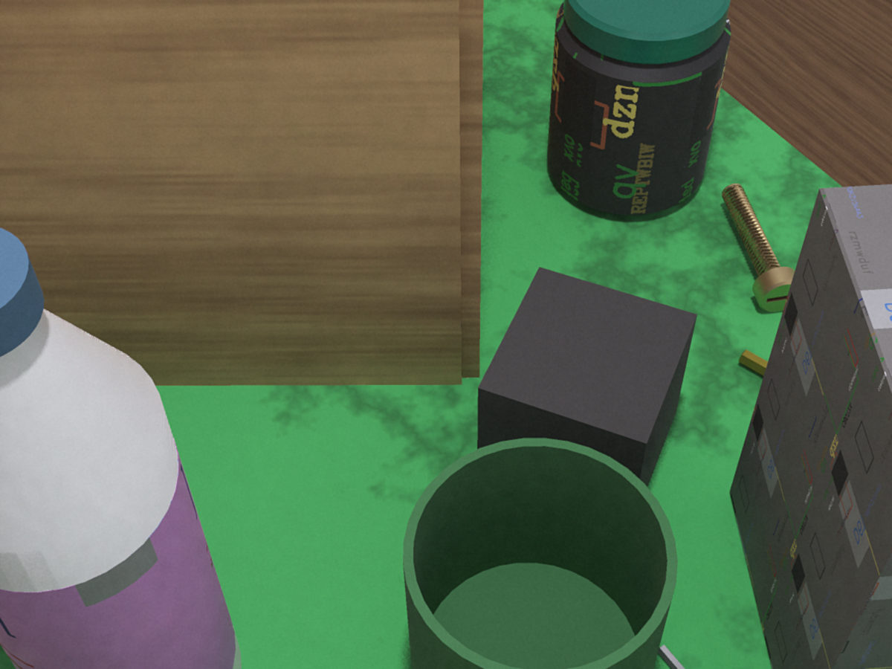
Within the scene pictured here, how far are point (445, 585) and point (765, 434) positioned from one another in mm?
119

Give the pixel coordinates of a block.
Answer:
(587, 371)

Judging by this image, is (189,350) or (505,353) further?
(189,350)

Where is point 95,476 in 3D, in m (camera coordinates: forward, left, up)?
(0.304, 0.083, -0.034)

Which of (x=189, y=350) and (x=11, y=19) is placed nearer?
(x=11, y=19)

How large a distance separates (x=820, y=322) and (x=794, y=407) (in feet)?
0.126

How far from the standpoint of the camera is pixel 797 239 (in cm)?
55.6

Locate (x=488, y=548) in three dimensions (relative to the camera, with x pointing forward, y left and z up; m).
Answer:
(0.441, -0.015, -0.074)

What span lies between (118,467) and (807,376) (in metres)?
0.197

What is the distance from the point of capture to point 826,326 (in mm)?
354

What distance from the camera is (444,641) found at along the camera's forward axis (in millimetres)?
356

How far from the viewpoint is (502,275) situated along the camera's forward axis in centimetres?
54.5

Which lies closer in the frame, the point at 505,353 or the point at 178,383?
the point at 505,353

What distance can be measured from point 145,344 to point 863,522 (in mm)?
277

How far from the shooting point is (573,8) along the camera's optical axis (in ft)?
1.647

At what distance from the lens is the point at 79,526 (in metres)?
0.305

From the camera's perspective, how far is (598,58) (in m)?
0.505

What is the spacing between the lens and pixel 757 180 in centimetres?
57.9
